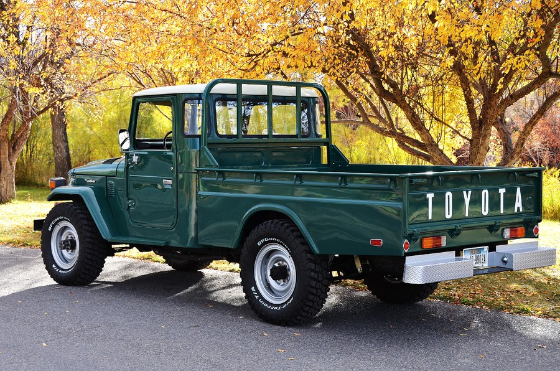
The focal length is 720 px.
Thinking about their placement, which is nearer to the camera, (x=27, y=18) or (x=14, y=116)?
(x=27, y=18)

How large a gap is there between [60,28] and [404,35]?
7.42 metres

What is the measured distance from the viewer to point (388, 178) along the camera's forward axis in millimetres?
5520

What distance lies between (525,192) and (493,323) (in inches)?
47.4

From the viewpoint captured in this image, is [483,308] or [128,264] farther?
[128,264]

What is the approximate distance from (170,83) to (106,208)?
764 centimetres

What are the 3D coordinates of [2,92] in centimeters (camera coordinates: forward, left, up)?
(2169, 833, 280)

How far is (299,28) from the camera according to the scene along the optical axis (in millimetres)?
10609

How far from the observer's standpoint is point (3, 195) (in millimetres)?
19312

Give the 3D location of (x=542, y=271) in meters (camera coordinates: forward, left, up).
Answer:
(9.09, -3.31, -1.08)

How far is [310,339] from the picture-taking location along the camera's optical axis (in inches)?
230

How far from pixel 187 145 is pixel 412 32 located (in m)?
3.99

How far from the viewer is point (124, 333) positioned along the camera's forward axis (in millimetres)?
5980

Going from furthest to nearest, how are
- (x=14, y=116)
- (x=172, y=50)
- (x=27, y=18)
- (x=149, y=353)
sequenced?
(x=14, y=116)
(x=27, y=18)
(x=172, y=50)
(x=149, y=353)

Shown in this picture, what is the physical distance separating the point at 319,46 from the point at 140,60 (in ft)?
12.5

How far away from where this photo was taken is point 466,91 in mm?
10508

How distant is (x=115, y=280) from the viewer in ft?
27.8

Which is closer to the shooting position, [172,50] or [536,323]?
[536,323]

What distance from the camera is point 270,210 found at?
6438 mm

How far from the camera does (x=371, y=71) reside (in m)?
10.9

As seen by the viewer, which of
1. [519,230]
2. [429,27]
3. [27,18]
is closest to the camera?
[519,230]

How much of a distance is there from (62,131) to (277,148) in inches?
684

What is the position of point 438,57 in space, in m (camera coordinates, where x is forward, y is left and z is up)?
(10.98, -2.42, 1.95)
